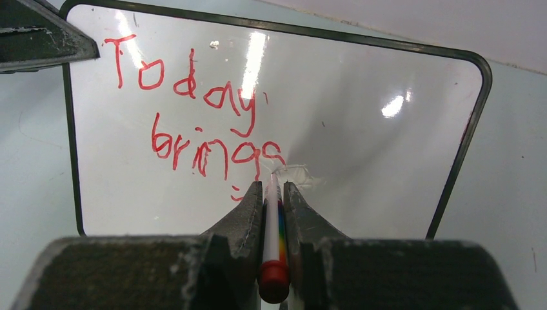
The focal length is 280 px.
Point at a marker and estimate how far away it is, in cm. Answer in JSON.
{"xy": [274, 279], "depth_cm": 7.4}
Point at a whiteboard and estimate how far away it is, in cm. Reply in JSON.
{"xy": [217, 100], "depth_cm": 20.1}
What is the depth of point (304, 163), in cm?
20.5
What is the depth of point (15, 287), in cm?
25.4
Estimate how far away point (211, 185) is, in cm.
22.0
